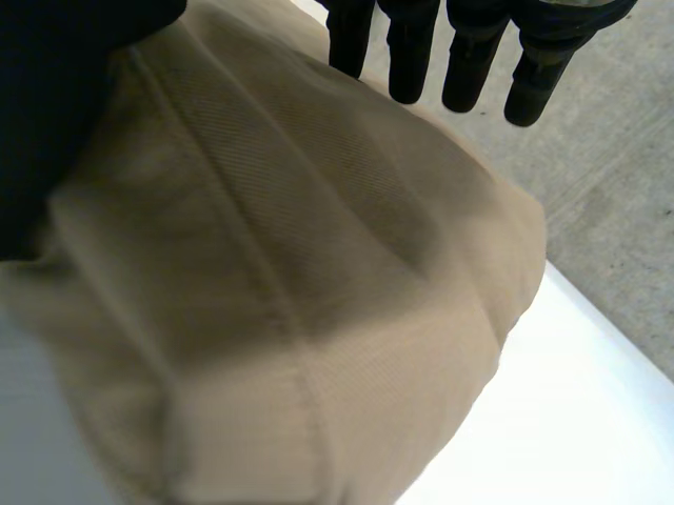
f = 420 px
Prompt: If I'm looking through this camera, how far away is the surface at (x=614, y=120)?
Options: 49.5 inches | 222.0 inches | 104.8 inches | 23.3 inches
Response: 23.3 inches

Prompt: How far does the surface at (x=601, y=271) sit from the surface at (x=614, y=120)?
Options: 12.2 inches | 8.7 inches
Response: 8.7 inches

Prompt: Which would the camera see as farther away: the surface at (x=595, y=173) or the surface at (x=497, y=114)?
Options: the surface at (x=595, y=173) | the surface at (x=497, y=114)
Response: the surface at (x=497, y=114)

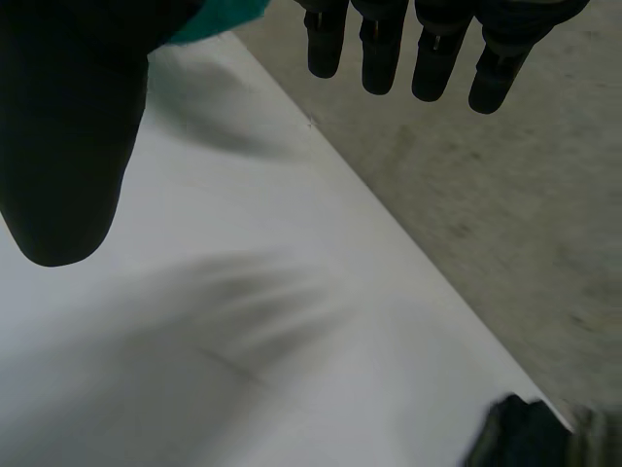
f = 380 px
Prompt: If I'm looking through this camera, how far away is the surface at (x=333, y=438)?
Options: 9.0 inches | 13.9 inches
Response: 9.0 inches

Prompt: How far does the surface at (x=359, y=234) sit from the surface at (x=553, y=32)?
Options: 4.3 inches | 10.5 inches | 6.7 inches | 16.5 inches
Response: 16.5 inches

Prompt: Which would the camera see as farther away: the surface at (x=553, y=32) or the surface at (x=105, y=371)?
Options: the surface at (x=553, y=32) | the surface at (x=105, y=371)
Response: the surface at (x=553, y=32)

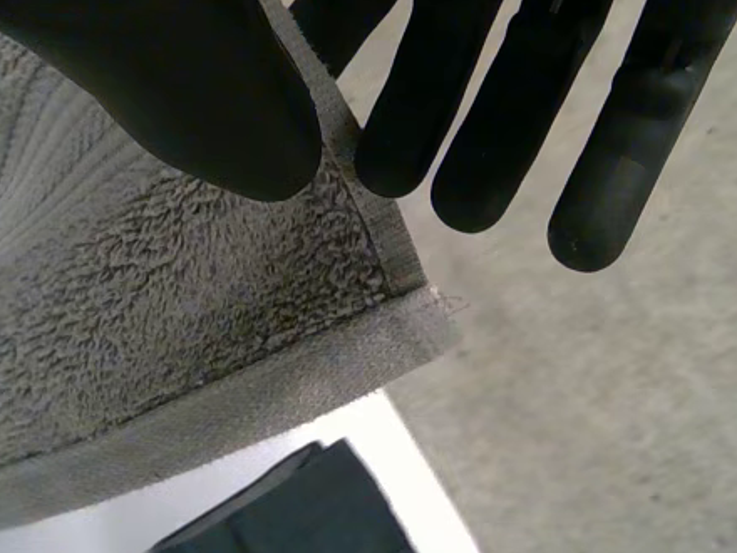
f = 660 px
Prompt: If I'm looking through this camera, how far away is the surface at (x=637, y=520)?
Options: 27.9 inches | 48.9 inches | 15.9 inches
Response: 27.9 inches

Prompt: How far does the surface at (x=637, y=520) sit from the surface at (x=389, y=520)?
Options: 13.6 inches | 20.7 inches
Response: 13.6 inches

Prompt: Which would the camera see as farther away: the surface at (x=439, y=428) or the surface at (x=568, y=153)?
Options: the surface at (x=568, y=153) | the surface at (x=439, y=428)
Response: the surface at (x=439, y=428)

